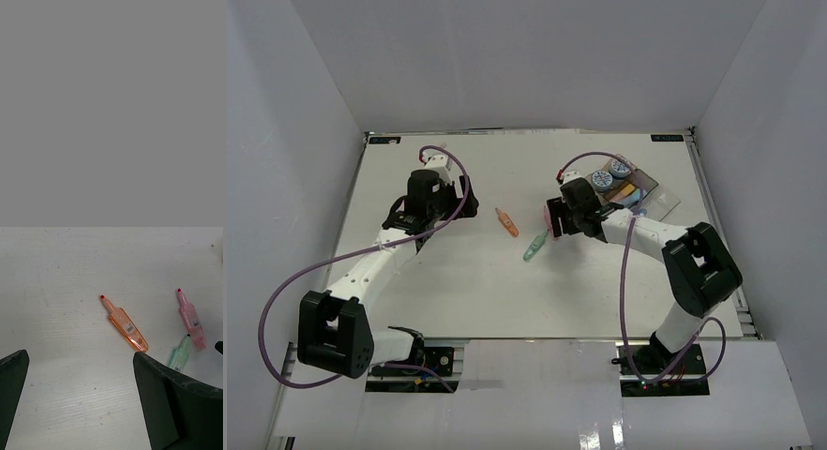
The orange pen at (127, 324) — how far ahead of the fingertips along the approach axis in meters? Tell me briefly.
Approximately 0.123 m.
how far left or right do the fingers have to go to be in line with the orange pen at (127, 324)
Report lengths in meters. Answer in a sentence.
My estimate is 0.069 m to the right.
